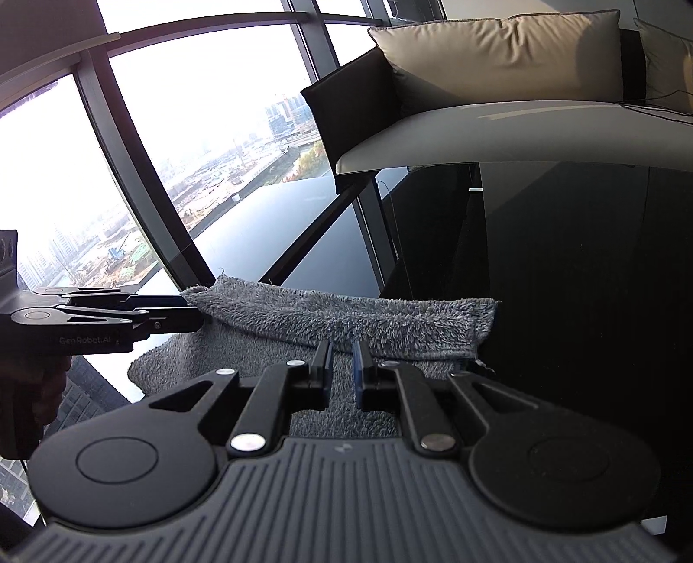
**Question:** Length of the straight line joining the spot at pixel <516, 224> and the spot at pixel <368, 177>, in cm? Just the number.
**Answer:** 25.1

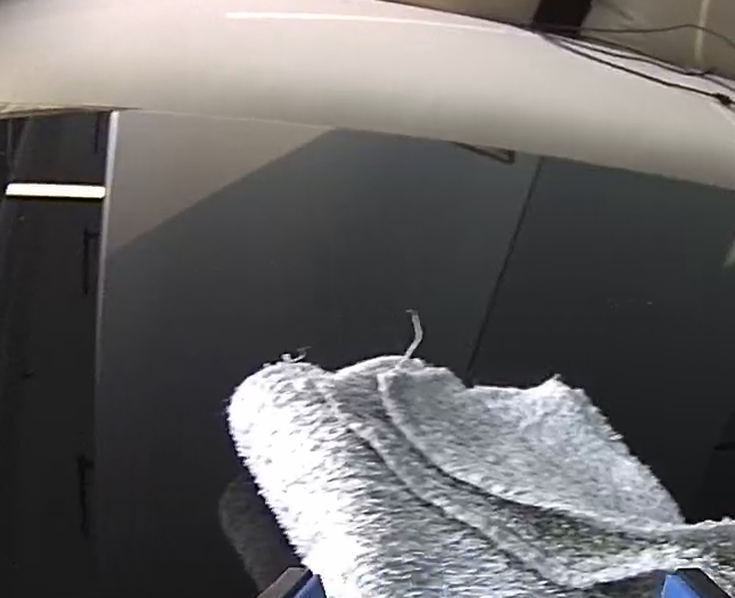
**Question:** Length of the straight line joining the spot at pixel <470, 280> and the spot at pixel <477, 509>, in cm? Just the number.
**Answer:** 19.8

